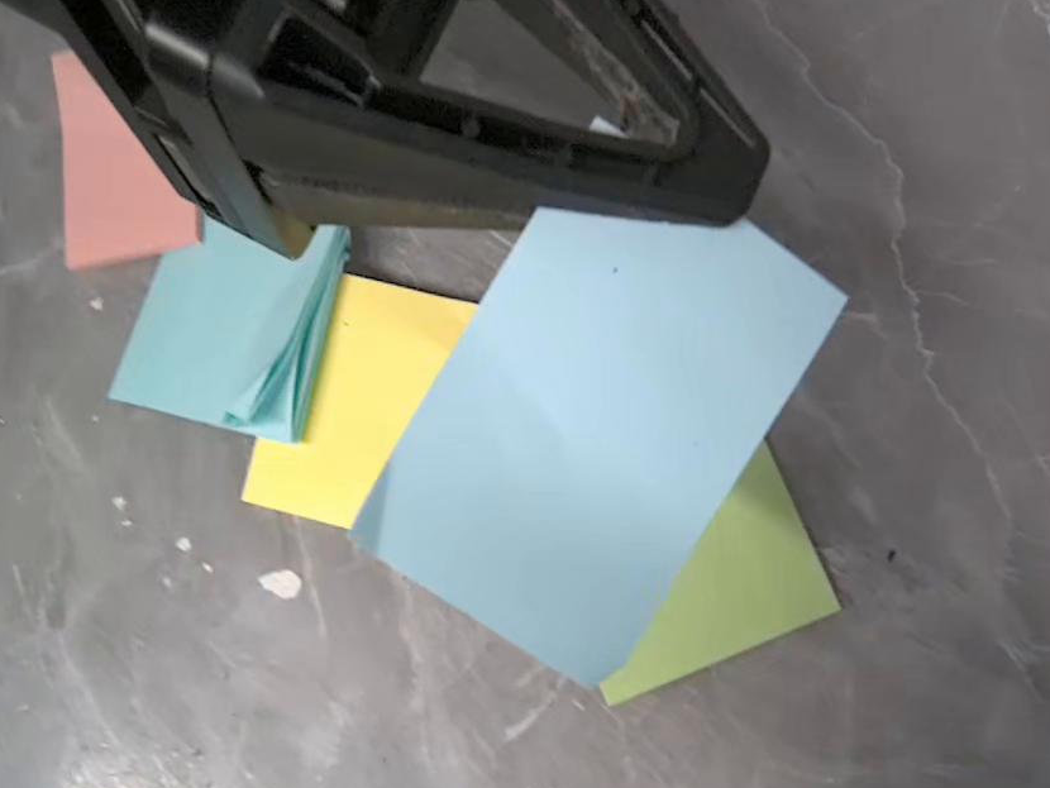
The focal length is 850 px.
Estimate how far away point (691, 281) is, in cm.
14.0
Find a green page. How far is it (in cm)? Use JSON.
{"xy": [755, 591], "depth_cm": 26.0}
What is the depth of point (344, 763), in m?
0.261
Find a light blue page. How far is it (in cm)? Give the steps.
Position in the image: (638, 348)
Endpoints: (471, 615), (708, 229)
Apparent size = √((708 − 471)² + (615 − 229)²) = 453 px
Actual size ≈ 7.0 cm
Distance from the camera = focal length × actual size / apparent size = 850 × 7.0 / 453 = 13.1 cm
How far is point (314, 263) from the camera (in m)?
0.273
